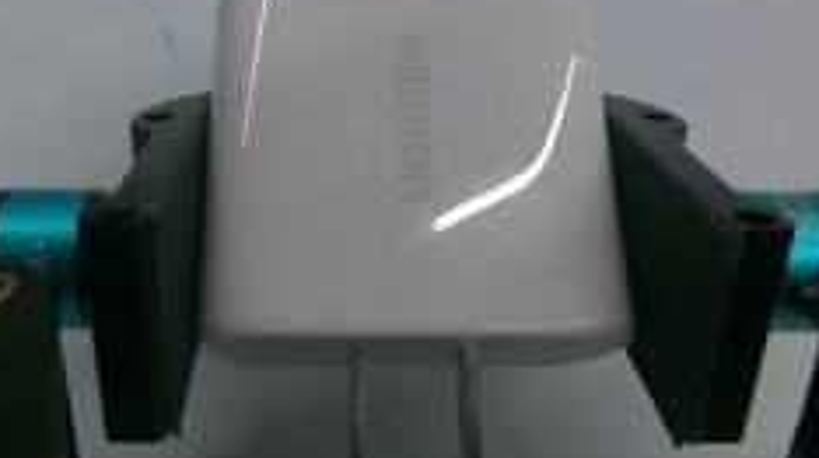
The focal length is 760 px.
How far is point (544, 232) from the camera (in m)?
0.085
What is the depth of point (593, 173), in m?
0.089
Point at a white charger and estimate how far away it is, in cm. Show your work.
Location: (411, 242)
Edge pixels: (208, 223), (617, 223)
Size in pixels = 617 - 208 = 409 px
True size ≈ 4.7 cm
Depth = focal length · true size / size in pixels = 760 · 4.7 / 409 = 8.7 cm
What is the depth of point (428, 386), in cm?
11.4
